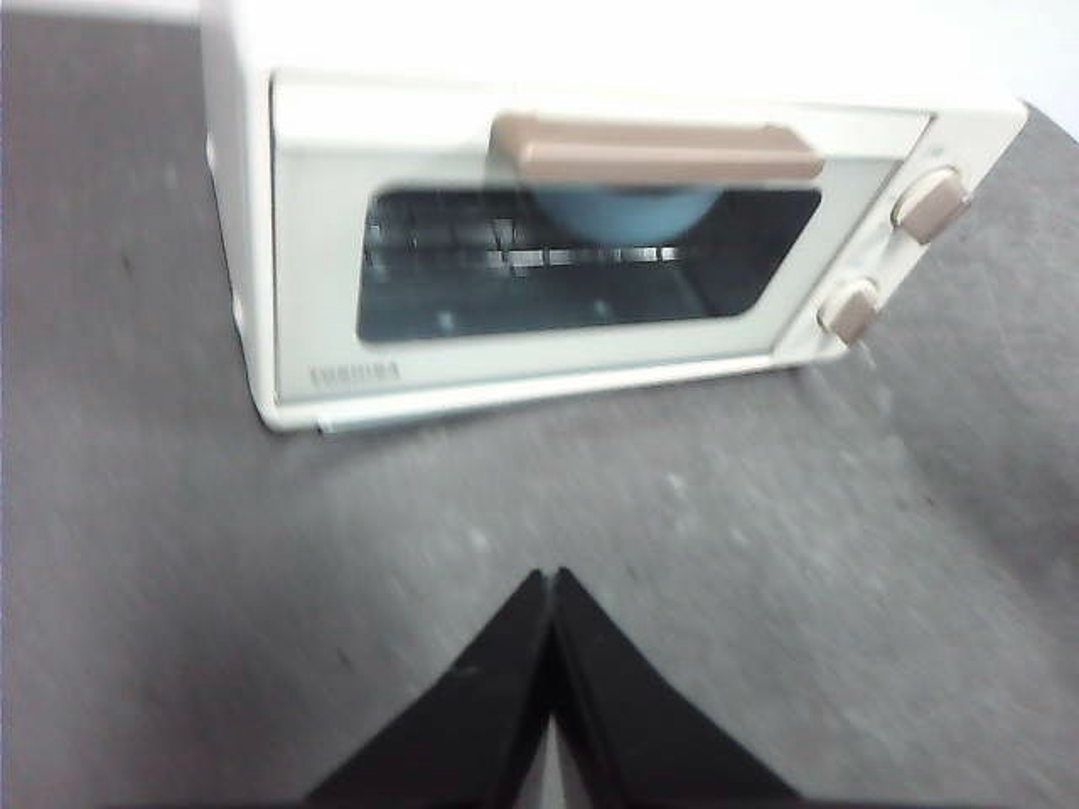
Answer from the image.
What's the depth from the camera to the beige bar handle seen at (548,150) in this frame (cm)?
Maybe 26.5 cm.

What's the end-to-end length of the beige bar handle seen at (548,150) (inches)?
Somewhere around 5.4 in.

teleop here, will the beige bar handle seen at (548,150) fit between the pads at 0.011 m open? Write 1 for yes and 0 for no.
0

